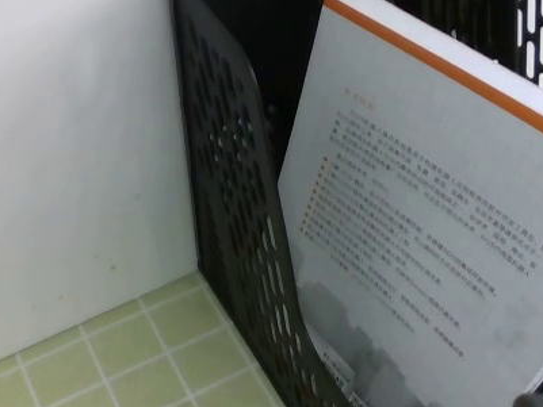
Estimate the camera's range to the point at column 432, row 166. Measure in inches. 16.8 inches
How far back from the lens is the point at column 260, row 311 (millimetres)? 561 millimetres
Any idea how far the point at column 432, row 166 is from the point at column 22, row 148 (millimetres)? 240 millimetres
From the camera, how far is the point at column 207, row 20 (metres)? 0.424 metres
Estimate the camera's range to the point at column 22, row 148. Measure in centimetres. 49.1 centimetres
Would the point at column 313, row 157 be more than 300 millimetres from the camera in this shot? Yes
